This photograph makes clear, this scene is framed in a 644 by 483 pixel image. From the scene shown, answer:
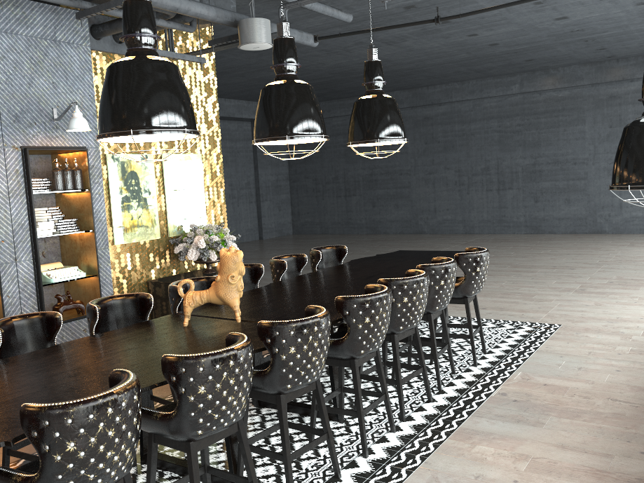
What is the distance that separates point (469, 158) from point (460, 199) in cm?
122

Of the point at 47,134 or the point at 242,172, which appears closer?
the point at 47,134

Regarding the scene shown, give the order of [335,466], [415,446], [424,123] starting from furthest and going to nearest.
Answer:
[424,123] → [415,446] → [335,466]

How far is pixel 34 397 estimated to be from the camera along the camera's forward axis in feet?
9.59

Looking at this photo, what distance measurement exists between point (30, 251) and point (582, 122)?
559 inches

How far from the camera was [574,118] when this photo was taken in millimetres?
16209

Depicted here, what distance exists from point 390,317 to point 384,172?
592 inches

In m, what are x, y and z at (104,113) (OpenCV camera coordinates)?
(-1.24, -0.73, 3.53)

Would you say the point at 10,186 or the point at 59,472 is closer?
the point at 59,472

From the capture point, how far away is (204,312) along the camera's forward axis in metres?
4.66

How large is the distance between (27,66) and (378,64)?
3.49 meters

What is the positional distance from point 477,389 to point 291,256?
2.29 metres

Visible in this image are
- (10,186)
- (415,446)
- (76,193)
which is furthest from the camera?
(76,193)

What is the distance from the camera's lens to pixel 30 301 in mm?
6184

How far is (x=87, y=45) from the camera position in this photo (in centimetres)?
672

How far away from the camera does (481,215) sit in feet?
58.6

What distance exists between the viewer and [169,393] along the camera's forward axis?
5657 millimetres

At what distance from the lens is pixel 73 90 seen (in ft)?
21.6

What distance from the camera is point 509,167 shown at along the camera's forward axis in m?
17.3

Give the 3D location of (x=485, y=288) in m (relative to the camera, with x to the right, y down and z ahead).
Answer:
(2.57, 0.73, 9.78)

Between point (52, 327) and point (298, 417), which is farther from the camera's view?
point (298, 417)

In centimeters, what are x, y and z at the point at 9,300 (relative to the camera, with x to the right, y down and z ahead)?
(-304, 57, 600)

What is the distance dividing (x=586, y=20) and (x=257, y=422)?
31.5ft
